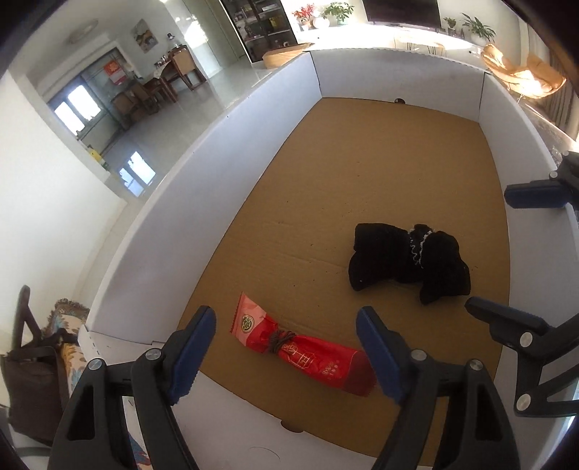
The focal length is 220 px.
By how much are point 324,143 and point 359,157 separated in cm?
5.9

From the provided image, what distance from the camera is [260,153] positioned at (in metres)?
0.28

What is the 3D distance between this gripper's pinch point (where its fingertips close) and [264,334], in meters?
0.06

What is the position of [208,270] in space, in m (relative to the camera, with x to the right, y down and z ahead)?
(-0.091, 0.023, 0.257)

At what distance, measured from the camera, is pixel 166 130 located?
7.107 feet

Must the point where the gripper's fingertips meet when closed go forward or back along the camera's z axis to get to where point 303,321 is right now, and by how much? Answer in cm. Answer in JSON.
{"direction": "forward", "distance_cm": 6.7}

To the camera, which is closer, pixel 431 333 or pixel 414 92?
pixel 431 333

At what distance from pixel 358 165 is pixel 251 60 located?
3547 mm

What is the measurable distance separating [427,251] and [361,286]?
6.7cm

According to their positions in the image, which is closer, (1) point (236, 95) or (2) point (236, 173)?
(2) point (236, 173)

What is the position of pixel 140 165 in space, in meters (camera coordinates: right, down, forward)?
(-1.558, -0.933, 1.922)

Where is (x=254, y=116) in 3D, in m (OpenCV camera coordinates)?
(-0.037, -0.173, 0.248)

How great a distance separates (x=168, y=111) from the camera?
8.685ft

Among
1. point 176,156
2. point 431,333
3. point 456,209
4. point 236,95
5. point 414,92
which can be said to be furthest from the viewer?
point 236,95

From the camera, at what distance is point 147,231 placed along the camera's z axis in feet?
0.59

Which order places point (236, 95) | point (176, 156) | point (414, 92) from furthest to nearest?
point (236, 95)
point (176, 156)
point (414, 92)

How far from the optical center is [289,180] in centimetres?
27.6

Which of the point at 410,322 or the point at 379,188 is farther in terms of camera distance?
the point at 379,188

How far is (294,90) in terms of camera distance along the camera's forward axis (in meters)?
0.28

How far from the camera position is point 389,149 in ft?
0.83

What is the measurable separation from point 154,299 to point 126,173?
2587 mm

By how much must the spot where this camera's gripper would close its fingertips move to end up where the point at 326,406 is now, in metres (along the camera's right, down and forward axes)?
(0.037, 0.100, 0.026)

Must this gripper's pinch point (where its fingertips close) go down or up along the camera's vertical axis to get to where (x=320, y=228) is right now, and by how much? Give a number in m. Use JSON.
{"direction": "up", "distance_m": 0.058}

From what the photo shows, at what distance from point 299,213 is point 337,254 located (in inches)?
2.63

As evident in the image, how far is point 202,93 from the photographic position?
8.099 ft

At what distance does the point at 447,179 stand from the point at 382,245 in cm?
14.2

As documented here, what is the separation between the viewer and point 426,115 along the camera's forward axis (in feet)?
0.86
